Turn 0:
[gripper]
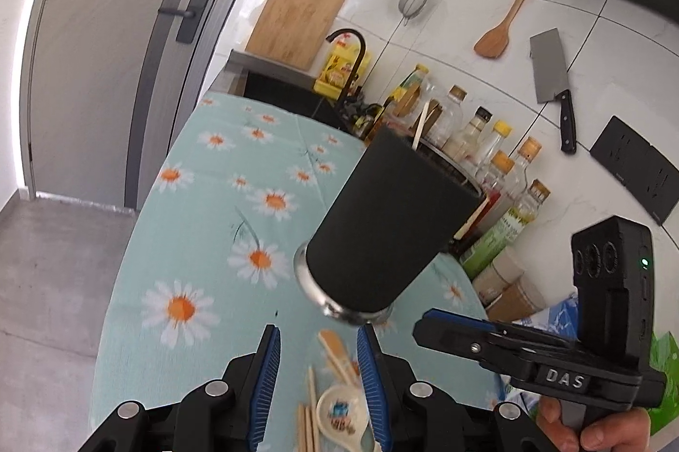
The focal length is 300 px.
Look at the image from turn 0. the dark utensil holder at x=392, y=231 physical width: 9.8 cm
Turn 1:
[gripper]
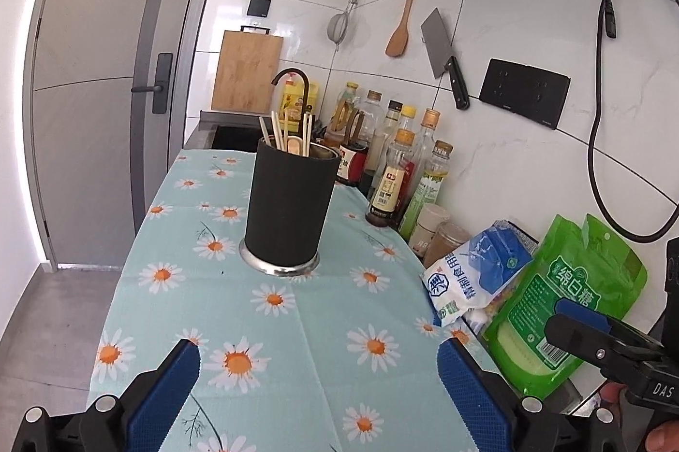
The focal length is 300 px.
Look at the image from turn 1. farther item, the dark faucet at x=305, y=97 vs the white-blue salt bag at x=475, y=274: the dark faucet
